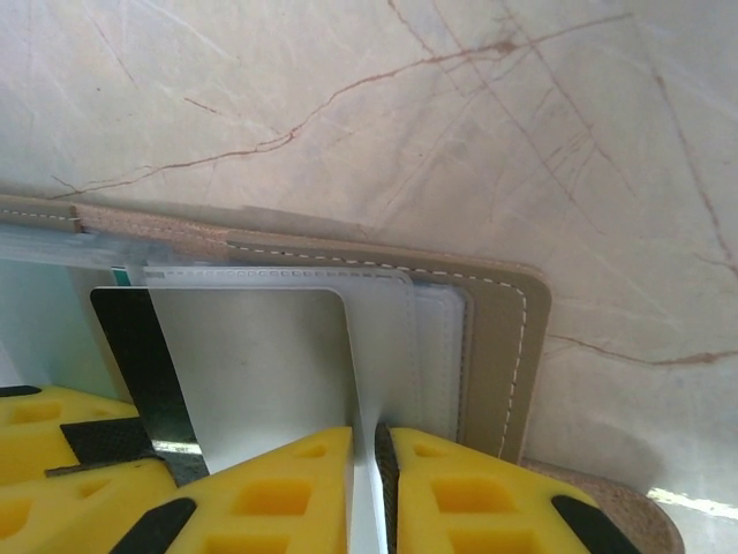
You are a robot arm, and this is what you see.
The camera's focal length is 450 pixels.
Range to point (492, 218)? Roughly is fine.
About 0.07m.

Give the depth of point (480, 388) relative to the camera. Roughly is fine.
About 0.08m.

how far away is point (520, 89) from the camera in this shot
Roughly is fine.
About 0.06m.

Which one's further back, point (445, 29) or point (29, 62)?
Point (29, 62).

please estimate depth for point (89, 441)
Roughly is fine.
About 0.10m.

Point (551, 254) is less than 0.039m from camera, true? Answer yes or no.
No.

